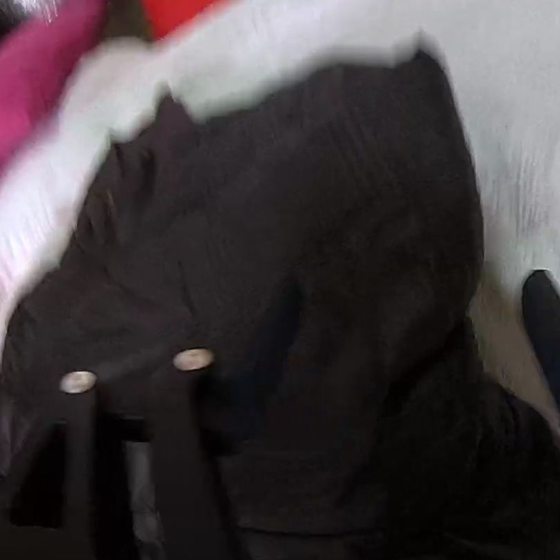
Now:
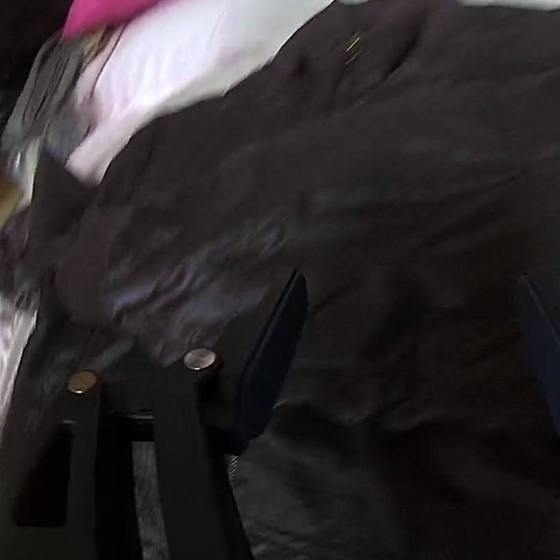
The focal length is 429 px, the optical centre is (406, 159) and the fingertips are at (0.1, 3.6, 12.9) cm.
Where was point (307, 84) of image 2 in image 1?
[88, 244]
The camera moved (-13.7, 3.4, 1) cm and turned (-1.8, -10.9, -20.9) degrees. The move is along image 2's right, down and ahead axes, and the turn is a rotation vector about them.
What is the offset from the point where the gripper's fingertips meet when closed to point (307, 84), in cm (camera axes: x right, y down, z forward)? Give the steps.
In image 1: (88, 244)
Lens distortion: too large to triangulate
Depth ≈ 31.3 cm
Right of the camera ≈ -7.5 cm
Down from the camera ≈ -5.6 cm
From the fingertips = (right, down, depth) − fingertips = (-7.5, -5.6, 31.3) − (0.1, 3.6, 12.9) = (-7.6, -9.2, 18.4) cm
Between the fingers? no
